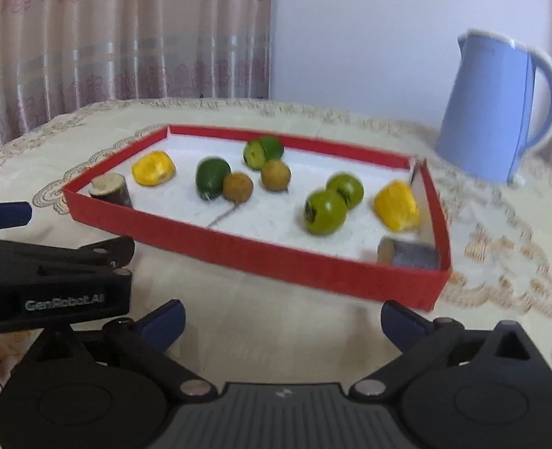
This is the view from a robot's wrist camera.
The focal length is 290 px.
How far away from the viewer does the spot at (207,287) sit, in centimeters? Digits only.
18.6
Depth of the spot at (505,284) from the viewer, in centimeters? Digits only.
19.1
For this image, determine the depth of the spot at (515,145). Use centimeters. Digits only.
33.5
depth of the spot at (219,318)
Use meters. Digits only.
0.166
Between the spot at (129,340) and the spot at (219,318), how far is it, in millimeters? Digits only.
95
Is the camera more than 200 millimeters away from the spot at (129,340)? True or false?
false
